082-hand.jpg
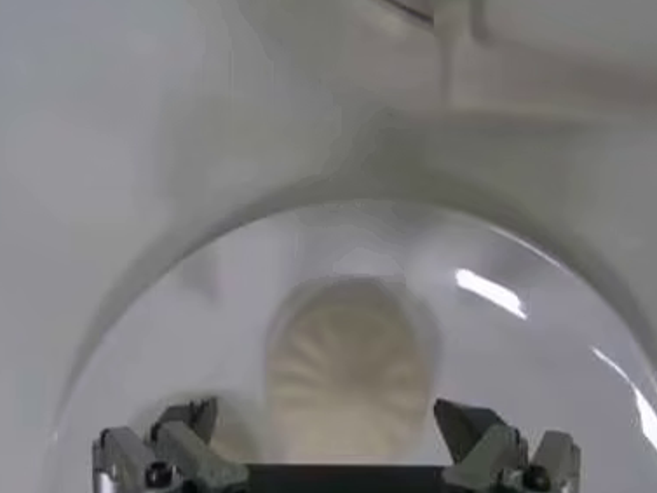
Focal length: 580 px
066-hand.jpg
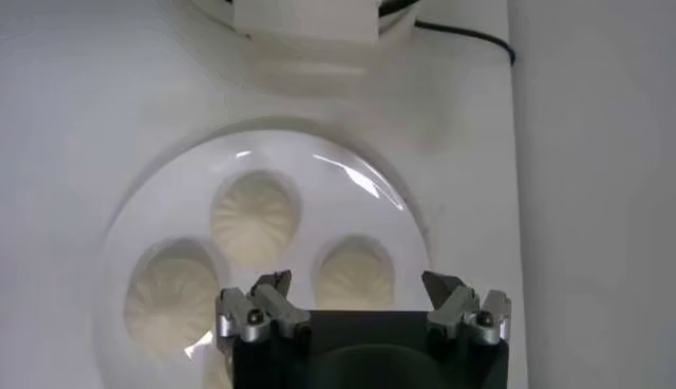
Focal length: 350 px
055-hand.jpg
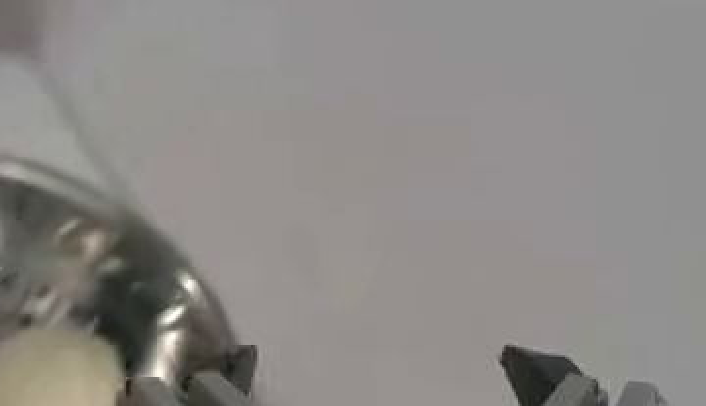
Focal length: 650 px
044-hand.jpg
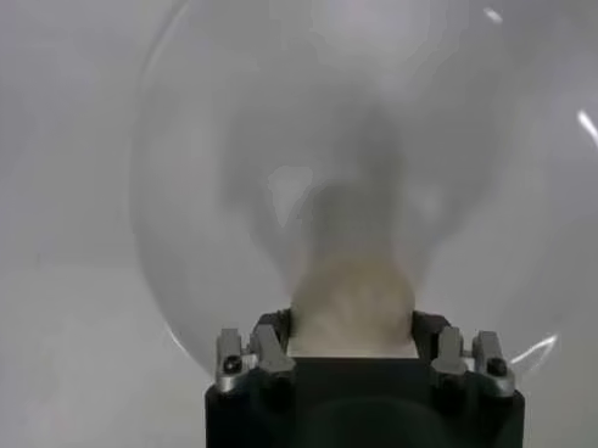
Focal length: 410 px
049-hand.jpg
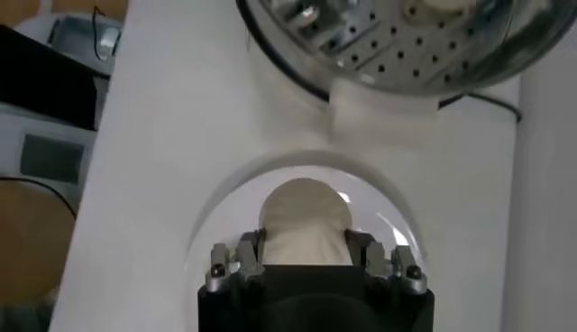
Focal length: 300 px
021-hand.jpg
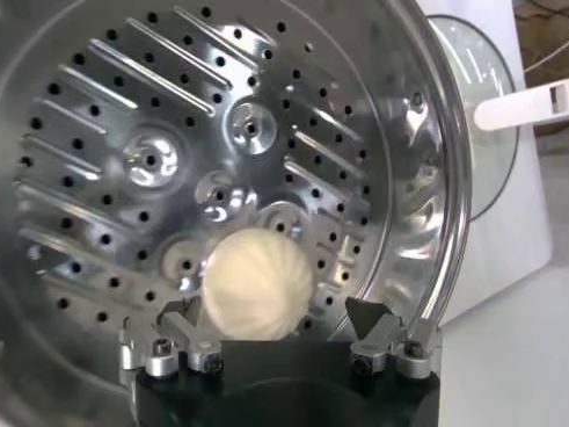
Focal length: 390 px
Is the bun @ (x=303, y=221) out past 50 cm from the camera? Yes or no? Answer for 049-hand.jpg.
No.
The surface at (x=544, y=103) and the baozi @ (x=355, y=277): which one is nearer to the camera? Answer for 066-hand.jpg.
The baozi @ (x=355, y=277).
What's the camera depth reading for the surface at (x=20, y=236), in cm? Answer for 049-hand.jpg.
101.9 cm.
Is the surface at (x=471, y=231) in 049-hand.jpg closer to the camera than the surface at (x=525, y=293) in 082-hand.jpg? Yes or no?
No.
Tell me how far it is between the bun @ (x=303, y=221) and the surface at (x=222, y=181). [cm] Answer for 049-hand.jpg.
19.7 cm.
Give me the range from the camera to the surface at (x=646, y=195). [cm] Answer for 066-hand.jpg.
30.4 cm.
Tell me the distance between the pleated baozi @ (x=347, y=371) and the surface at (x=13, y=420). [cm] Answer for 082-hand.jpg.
17.1 cm.
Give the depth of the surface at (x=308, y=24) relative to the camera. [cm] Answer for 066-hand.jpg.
19.2 cm.
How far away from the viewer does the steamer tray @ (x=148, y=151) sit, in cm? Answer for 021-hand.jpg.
24.0 cm.
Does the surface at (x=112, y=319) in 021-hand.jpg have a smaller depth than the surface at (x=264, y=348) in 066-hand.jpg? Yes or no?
No.
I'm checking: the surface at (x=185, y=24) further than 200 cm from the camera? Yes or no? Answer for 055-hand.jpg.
No.
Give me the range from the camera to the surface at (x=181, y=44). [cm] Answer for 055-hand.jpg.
68.8 cm.
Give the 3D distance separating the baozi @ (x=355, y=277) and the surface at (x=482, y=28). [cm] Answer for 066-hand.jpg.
34.9 cm.
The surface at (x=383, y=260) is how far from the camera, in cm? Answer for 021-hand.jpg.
31.1 cm.
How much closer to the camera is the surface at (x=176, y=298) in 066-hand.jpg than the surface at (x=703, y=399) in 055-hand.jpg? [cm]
6.4 cm.
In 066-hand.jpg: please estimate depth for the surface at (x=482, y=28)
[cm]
44.1 cm.
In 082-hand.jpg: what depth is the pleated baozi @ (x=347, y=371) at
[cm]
25.4 cm.
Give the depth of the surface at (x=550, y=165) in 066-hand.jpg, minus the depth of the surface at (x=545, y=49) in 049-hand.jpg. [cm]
18.5 cm.
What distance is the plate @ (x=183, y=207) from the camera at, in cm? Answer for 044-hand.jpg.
22.7 cm.
